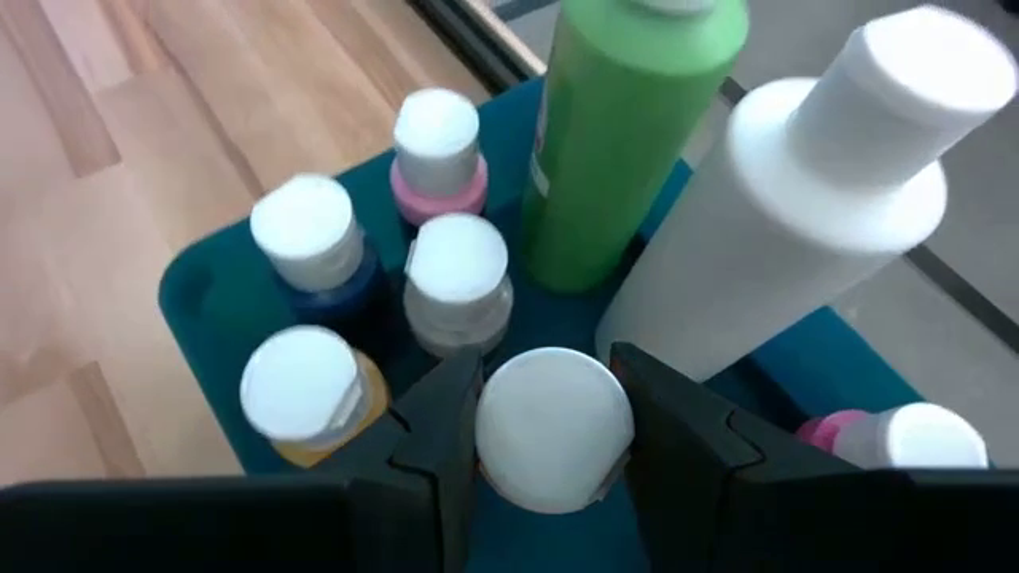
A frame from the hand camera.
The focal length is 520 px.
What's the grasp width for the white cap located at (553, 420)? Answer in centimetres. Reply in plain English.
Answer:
Best guess: 2.5 cm.
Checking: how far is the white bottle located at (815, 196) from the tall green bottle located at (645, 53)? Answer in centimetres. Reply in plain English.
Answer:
Straight line: 5.1 cm.
